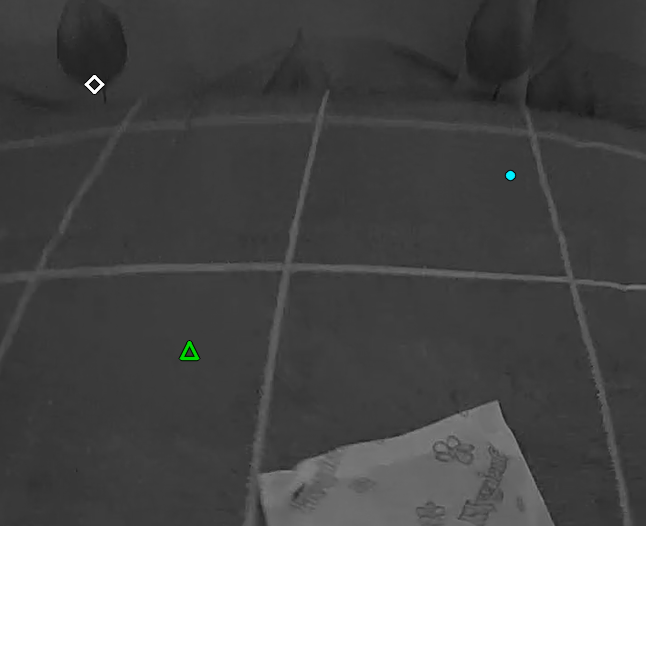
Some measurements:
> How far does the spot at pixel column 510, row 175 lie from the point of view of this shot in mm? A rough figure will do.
286 millimeters
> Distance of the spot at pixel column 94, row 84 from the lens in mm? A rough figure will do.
366 millimeters
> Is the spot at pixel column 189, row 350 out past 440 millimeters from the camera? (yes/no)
no
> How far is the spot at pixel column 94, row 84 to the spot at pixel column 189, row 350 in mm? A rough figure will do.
255 millimeters
